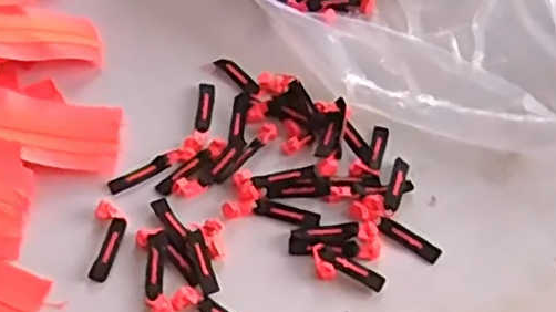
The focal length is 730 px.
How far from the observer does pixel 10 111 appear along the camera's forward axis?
1.774 feet

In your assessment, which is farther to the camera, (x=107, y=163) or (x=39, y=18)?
(x=39, y=18)

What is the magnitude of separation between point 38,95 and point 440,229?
12.80 inches

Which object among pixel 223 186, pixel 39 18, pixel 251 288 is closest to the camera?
pixel 251 288

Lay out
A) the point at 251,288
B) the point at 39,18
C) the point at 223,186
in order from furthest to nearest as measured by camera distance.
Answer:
the point at 39,18, the point at 223,186, the point at 251,288

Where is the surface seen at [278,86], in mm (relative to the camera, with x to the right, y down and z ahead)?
(1, -54, 572)

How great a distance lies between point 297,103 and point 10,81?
22.6 cm

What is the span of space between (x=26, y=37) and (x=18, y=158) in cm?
11.1

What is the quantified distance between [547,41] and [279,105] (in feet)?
0.79

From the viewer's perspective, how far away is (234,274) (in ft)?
1.58

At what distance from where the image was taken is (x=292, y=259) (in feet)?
1.61

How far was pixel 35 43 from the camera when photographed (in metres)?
0.57

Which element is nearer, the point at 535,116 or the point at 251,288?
the point at 251,288

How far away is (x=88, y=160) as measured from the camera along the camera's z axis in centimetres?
52.9

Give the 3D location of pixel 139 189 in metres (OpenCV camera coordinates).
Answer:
(-0.100, 0.024, 0.525)

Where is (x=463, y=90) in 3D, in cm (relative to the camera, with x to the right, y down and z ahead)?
(14.3, -5.1, 55.8)

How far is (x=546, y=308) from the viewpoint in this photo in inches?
18.50

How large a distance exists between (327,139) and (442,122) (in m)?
0.09

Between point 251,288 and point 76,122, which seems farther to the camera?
point 76,122

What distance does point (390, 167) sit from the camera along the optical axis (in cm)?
53.3

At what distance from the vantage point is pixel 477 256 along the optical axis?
494 millimetres

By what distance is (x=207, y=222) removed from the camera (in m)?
0.50

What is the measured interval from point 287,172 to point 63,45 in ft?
0.68
